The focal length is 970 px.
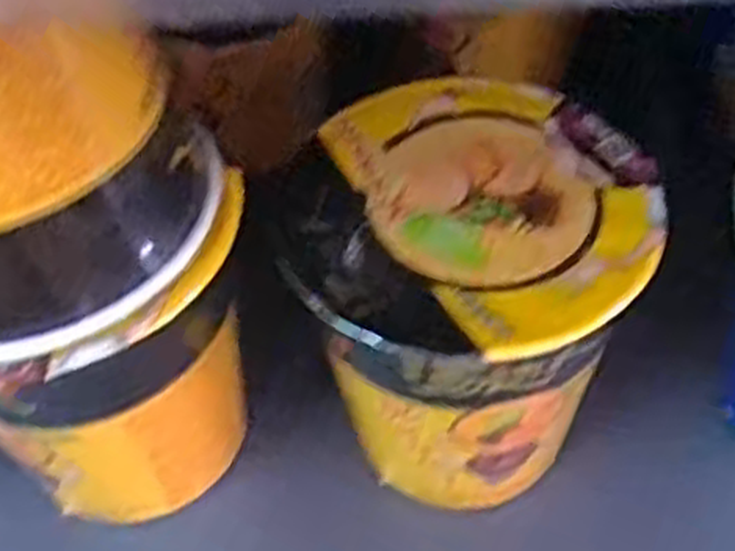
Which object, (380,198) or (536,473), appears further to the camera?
(536,473)

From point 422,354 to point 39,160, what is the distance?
0.345ft

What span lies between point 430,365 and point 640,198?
77 mm

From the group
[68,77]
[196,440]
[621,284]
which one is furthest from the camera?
[196,440]

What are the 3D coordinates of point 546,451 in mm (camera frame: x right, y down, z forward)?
(60, 59, 322)

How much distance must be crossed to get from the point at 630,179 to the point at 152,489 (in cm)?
18.2

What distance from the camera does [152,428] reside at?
29.4 cm

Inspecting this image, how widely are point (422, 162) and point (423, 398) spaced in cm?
7.1

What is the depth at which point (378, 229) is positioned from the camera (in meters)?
0.270

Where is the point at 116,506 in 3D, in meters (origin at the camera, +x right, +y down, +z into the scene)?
(-0.084, 0.077, 0.328)

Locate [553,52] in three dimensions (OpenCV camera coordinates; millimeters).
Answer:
(83, -99, 424)

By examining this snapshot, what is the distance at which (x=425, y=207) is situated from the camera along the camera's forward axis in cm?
27.4

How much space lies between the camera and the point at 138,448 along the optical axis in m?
0.298

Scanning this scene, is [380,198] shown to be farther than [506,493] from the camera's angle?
No

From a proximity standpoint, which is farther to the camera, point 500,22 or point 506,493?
point 500,22

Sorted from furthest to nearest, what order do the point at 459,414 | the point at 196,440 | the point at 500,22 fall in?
the point at 500,22
the point at 196,440
the point at 459,414

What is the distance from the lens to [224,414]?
0.330 metres

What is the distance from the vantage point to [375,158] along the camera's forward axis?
0.288 m

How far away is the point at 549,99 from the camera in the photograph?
298 mm

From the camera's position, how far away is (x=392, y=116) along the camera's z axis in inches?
11.72

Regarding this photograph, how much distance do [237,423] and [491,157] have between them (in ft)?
0.436

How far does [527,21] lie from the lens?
0.417m

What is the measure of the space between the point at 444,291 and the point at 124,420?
0.341 ft
